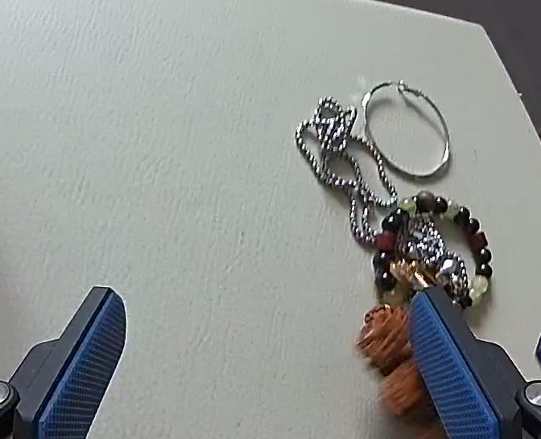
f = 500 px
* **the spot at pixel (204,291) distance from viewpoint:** 6 inches.
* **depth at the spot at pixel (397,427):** 7 inches.
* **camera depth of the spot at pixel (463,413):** 3 inches.
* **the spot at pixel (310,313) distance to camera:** 7 inches.
